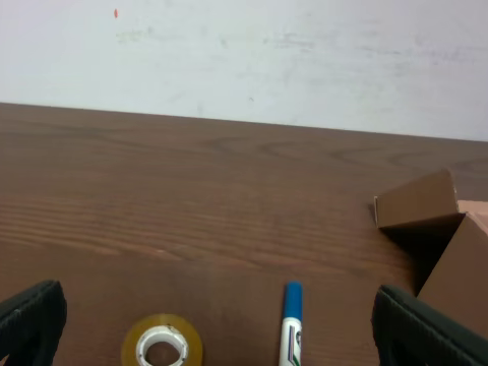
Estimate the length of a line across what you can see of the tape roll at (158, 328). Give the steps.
Physical span ≈ 5.3 cm
Opposite edges: (125, 340), (200, 340)
Apparent span = 200 - 125 = 75 px
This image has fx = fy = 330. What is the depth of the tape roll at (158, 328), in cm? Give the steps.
Distance = focal length × physical span / apparent span = 330 × 5.3 / 75 = 23.3 cm
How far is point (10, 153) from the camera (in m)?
0.474
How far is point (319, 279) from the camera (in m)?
0.307
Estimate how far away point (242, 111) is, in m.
0.585
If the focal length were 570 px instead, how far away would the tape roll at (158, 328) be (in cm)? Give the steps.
Distance = focal length × physical span / apparent span = 570 × 5.3 / 75 = 40.3 cm
